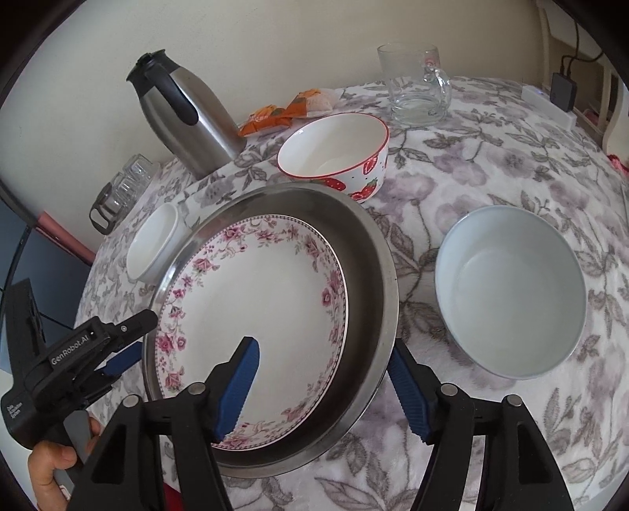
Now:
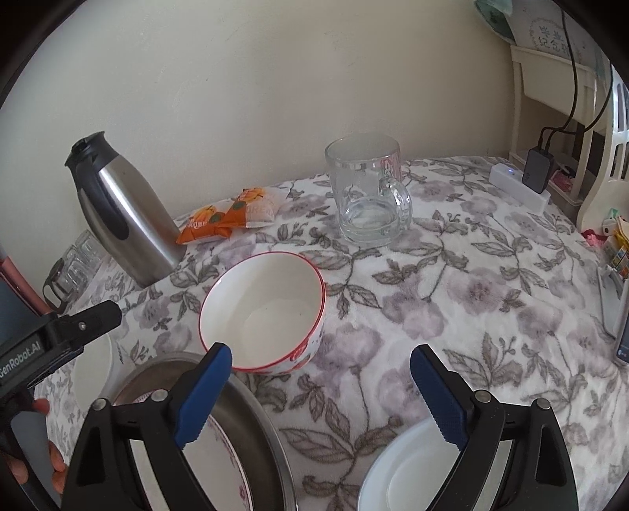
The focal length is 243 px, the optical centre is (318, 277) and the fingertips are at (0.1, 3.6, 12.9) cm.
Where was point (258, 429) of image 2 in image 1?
[350, 220]
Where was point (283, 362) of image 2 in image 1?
[358, 169]
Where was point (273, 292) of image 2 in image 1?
[343, 147]
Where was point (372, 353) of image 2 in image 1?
[428, 191]
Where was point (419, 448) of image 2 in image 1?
[480, 248]
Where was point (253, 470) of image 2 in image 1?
[344, 263]
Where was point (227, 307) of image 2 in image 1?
[299, 157]
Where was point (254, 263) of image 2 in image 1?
[326, 122]
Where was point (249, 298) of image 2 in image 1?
[321, 152]
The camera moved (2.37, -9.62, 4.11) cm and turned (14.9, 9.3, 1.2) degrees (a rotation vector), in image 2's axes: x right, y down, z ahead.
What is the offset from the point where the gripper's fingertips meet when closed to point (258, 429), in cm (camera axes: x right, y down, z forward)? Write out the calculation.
Same point in image 1: (350, 220)
Lens distortion: too large to triangulate
Depth ≈ 12.9 cm
Right of the camera ≈ -3.9 cm
Down from the camera ≈ 9.7 cm
From the fingertips = (right, down, depth) - fingertips = (-3.9, 9.7, 12.9) - (0.1, 3.6, 12.9) = (-4.0, 6.1, 0.0) cm
Between the fingers? no
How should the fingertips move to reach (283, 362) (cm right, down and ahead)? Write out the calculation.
Same point in image 1: (358, 169)
Lens distortion: too large to triangulate
Depth ≈ 15.9 cm
Right of the camera ≈ -2.5 cm
Down from the camera ≈ 5.8 cm
From the fingertips = (right, down, depth) - fingertips = (-2.5, 5.8, 15.9) - (0.1, 3.6, 12.9) = (-2.6, 2.2, 3.0) cm
Between the fingers? no
